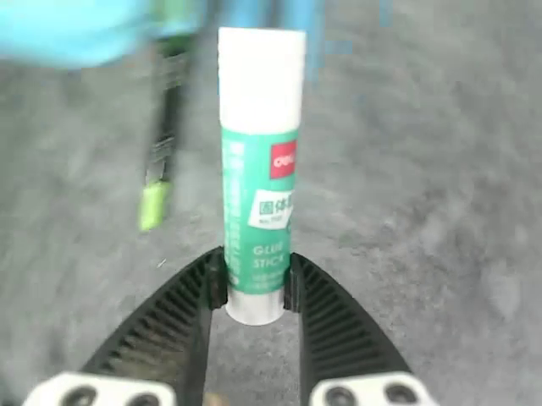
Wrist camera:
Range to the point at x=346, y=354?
8.8cm
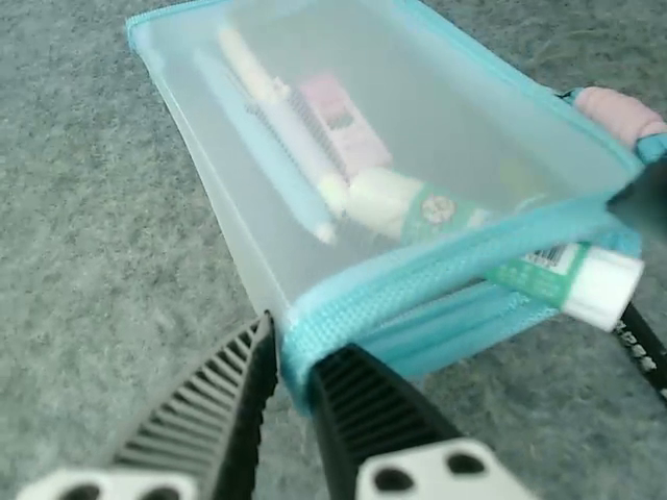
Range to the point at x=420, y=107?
19.6cm
